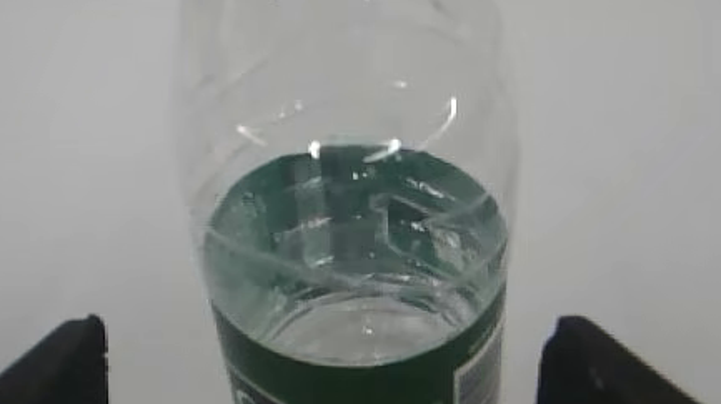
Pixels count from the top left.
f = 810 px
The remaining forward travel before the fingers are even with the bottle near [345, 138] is 19 cm.
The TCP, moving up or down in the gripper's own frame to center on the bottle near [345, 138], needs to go 4 cm down.
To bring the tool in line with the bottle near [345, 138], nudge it right.
